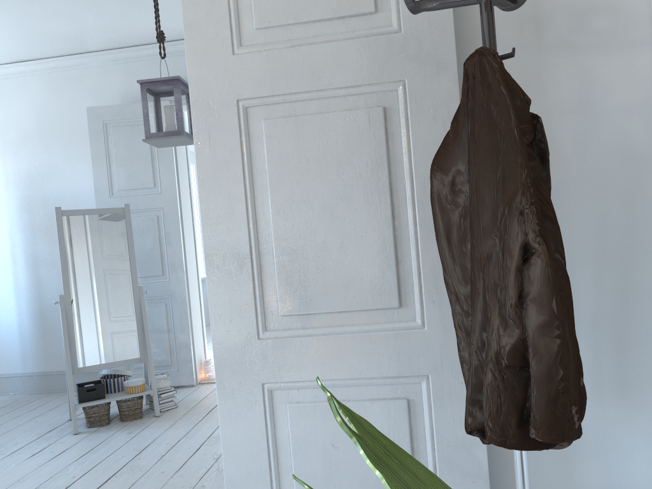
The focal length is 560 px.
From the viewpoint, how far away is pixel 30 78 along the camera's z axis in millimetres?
4822

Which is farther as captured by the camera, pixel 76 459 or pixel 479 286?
pixel 76 459

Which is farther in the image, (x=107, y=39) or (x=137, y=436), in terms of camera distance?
(x=107, y=39)

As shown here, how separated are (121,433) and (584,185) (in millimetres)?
3197

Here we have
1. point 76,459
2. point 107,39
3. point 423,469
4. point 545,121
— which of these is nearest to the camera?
point 423,469

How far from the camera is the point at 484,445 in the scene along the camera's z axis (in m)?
1.37

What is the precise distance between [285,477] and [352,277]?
54 cm

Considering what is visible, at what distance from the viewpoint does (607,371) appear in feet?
4.61

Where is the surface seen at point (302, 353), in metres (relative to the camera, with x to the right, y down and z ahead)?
(-0.06, 0.25, 1.42)

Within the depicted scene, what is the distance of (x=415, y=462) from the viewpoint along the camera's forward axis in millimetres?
380

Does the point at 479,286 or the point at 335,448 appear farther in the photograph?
the point at 335,448

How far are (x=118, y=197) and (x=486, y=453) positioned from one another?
3.95m

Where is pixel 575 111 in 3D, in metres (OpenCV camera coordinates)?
(0.62, -0.35, 1.39)

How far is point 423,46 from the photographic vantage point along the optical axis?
1.35 meters

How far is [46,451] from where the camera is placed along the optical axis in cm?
337

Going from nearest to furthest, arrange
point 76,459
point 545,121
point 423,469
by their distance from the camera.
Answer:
point 423,469 → point 545,121 → point 76,459

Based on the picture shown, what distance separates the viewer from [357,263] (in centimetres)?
139

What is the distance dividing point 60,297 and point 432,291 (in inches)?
125

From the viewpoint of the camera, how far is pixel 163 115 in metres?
2.94

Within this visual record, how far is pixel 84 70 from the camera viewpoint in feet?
15.6

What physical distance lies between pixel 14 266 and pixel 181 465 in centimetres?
292

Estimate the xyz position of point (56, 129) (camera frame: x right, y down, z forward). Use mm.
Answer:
(-2296, -1067, 4808)

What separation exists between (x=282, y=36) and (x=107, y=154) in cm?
359
